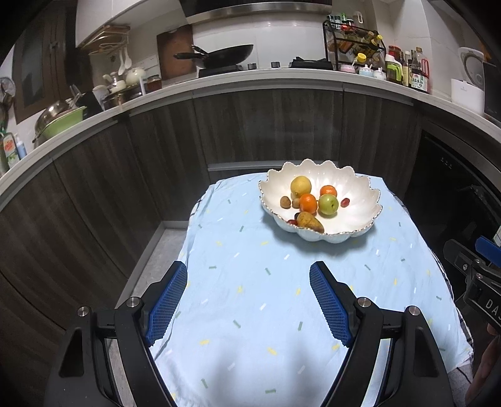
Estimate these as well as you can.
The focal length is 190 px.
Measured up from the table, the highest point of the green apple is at 5.1 cm.
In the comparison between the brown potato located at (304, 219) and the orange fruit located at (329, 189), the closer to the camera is the brown potato.
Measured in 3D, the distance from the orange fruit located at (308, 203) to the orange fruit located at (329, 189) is 8.3 cm.
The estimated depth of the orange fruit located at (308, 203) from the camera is 40.3 cm.
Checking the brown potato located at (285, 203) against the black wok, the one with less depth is the brown potato.
